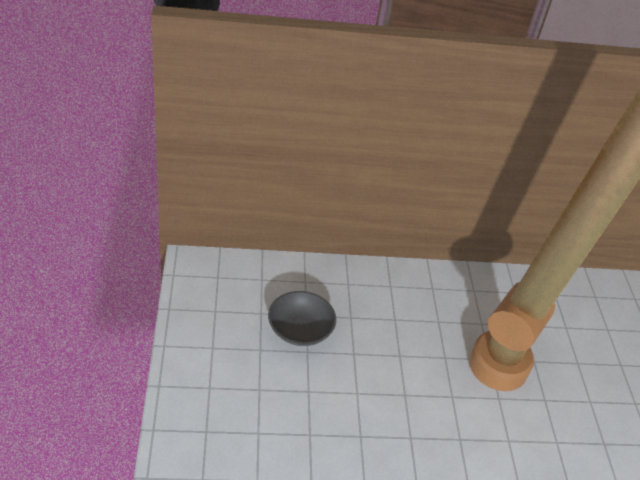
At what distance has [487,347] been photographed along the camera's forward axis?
0.990 meters

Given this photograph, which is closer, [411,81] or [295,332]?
[411,81]

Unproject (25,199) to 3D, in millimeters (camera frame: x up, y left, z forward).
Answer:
(122, 890, 2382)

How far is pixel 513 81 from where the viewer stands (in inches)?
36.60

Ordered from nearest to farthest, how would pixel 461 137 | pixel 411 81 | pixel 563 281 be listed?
pixel 563 281
pixel 411 81
pixel 461 137

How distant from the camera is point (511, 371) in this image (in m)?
0.968

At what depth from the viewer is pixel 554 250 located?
2.735 ft

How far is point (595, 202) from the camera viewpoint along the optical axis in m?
0.771

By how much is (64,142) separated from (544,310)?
205.6cm

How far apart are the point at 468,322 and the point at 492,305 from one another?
0.169 feet

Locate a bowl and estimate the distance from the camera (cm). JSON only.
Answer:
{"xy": [302, 318], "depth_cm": 102.9}

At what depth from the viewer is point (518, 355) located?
3.151 ft

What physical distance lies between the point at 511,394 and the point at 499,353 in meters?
0.062

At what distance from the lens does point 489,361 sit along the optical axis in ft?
3.198

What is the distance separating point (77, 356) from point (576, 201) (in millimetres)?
1532

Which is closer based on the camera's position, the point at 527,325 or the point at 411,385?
the point at 527,325

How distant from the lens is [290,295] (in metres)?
1.031

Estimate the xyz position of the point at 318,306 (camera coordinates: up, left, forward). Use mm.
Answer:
(-87, 2, 1034)
